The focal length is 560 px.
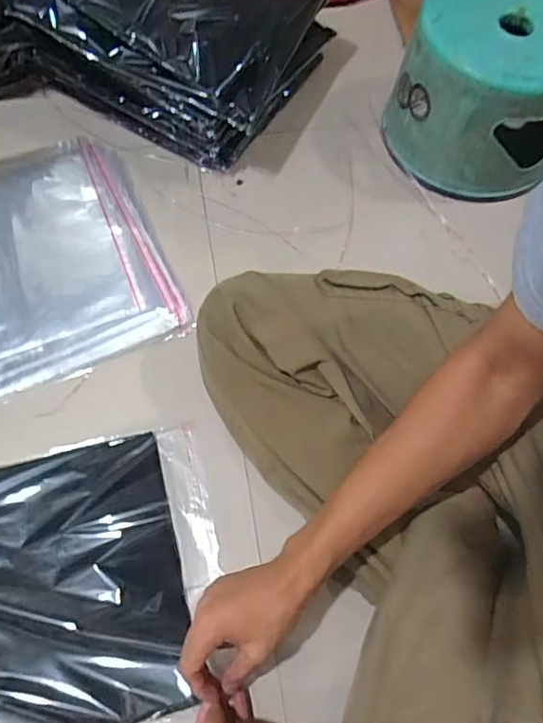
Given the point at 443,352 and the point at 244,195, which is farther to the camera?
the point at 244,195

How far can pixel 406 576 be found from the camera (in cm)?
48.3

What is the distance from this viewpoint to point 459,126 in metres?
0.69

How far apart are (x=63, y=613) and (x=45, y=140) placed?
2.096 feet

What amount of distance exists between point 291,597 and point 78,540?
23.2 cm

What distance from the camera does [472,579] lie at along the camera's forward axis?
0.47 metres

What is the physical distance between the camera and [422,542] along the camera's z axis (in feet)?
1.65

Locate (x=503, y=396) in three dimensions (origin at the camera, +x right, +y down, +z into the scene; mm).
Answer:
(179, 28, 428)

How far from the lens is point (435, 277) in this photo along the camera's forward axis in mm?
747

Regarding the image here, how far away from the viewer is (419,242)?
76.5 cm

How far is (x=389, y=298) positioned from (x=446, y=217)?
0.921ft

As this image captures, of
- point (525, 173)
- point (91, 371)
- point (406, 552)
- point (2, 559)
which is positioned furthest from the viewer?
point (525, 173)

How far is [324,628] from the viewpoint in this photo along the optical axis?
0.56 m

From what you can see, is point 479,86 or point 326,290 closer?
point 326,290

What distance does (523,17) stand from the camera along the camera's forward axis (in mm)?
704

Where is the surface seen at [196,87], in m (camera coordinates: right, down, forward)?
(-0.090, -0.331, 0.687)

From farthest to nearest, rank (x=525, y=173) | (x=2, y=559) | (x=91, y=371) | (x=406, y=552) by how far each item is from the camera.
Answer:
1. (x=525, y=173)
2. (x=91, y=371)
3. (x=2, y=559)
4. (x=406, y=552)

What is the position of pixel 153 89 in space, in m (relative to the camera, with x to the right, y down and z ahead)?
(-0.150, -0.344, 0.720)

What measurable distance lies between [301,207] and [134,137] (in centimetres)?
26.5

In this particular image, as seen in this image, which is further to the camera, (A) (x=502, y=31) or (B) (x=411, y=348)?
(A) (x=502, y=31)

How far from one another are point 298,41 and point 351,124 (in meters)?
0.14

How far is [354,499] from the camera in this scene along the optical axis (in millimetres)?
464

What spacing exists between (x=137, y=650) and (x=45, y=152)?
66.7 cm
